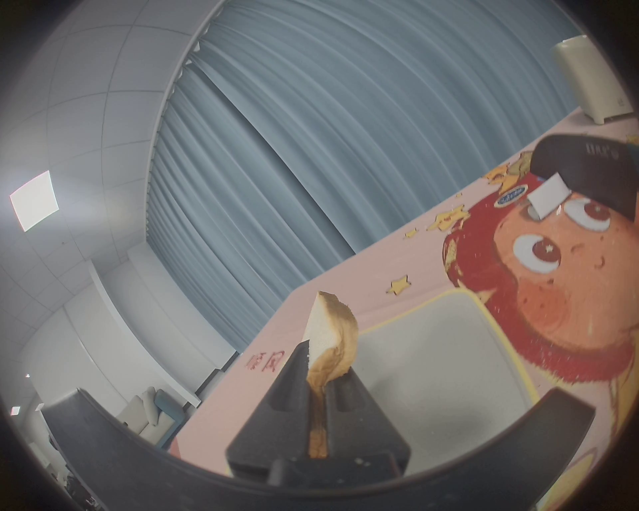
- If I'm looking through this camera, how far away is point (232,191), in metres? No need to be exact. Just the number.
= 1.15
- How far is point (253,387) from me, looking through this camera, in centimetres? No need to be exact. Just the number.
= 23
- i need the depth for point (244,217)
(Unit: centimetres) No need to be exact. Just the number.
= 123
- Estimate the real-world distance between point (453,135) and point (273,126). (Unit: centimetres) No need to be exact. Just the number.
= 94
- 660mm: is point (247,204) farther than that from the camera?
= Yep.
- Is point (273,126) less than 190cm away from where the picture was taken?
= Yep.
